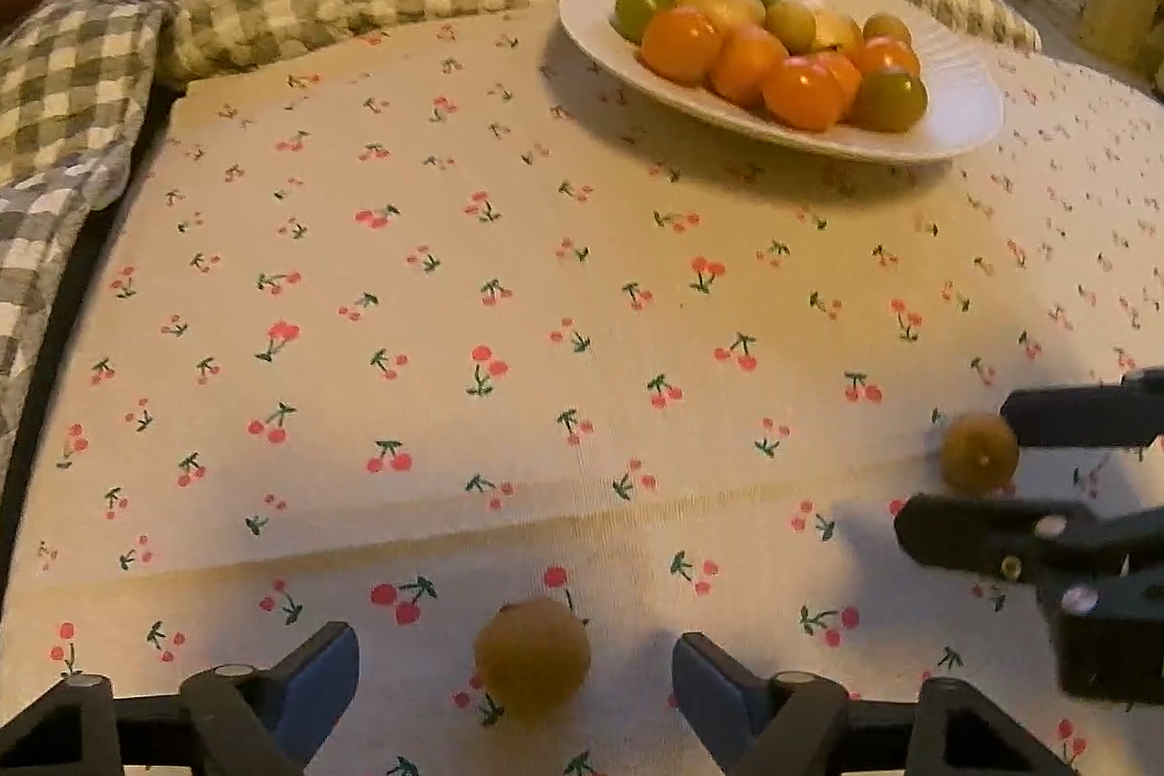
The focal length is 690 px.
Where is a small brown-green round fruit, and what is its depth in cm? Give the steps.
Location: (531, 656)
Endpoints: (492, 697), (573, 615)
Size in the image = √((573 - 492)² + (697 - 615)²) = 115 px
Physical size ≈ 2.6 cm
Depth = focal length × physical size / size in the image = 690 × 2.6 / 115 = 15.6 cm
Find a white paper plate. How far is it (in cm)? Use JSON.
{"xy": [963, 117], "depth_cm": 22.6}
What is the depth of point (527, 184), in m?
0.259
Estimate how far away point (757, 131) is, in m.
0.207
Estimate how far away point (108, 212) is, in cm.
27.4
